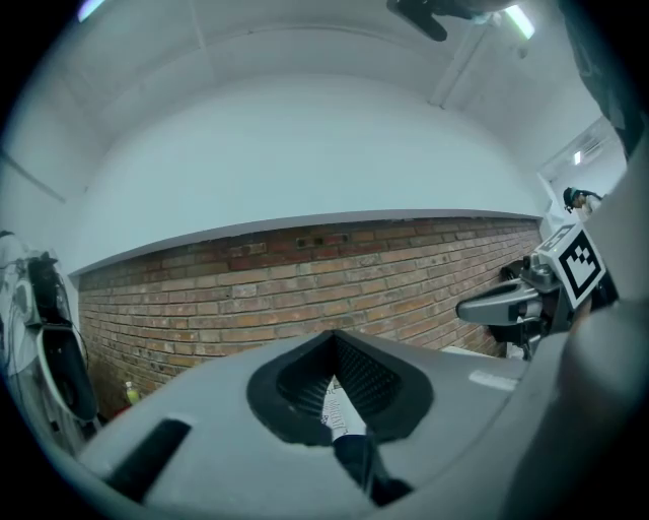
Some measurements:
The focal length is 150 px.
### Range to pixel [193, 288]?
55.5 cm

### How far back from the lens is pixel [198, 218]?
48.5 cm

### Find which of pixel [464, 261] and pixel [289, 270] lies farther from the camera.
pixel [464, 261]

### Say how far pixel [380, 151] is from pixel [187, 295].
112.2 cm

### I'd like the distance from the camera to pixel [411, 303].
63.3 cm

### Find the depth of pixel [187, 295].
54.3 cm

